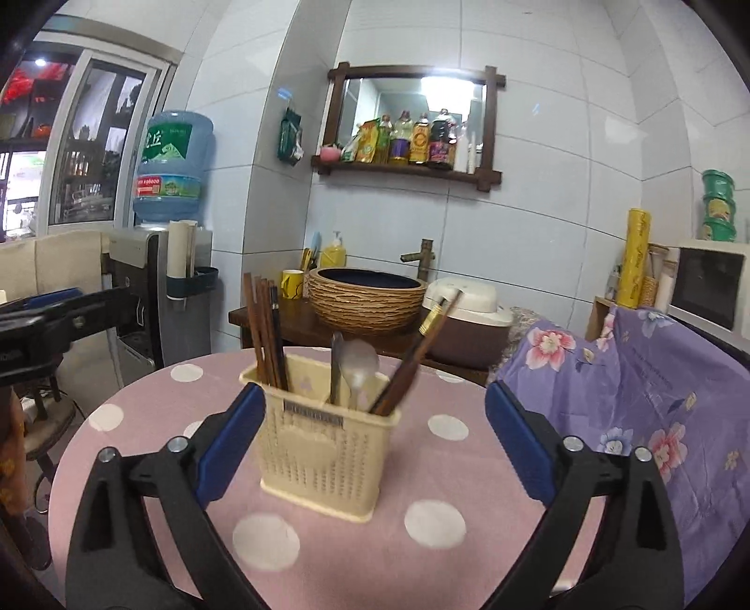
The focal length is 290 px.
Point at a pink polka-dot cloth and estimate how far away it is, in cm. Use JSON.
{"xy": [454, 520], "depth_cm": 25.4}
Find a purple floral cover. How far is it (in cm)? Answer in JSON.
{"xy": [618, 373], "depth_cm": 61.2}
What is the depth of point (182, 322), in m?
0.832
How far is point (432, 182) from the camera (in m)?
1.061
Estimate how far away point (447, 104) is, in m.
0.975
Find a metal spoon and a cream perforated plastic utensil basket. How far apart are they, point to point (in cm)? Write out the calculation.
Metal spoon: at (357, 359), depth ≈ 25.2 cm
Cream perforated plastic utensil basket: at (321, 454), depth ≈ 22.9 cm
Difference in the image plane ≈ 9.1 cm
Depth difference = 25.2 - 22.9 = 2.3 cm
Straight-line distance = √(difference in the image plane² + depth difference²) = √(9.1² + 2.3²) = 9.4 cm
